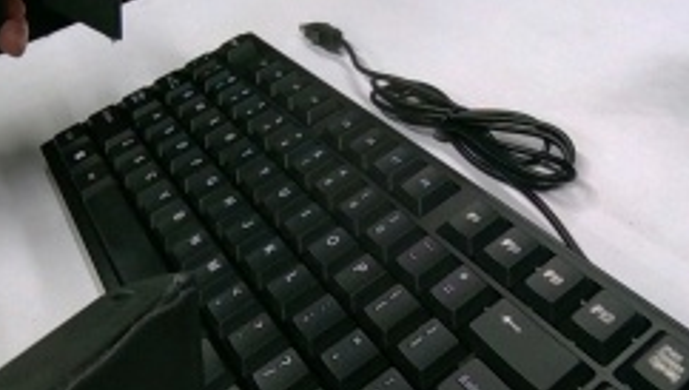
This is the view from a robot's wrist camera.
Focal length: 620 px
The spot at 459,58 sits 0.33 meters from the camera.
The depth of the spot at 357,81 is 0.34 meters.
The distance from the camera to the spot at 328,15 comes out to 0.41 meters.
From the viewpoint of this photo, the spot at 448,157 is 0.27 meters away.
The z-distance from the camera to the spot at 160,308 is 0.08 meters.
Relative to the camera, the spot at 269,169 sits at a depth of 0.26 meters.
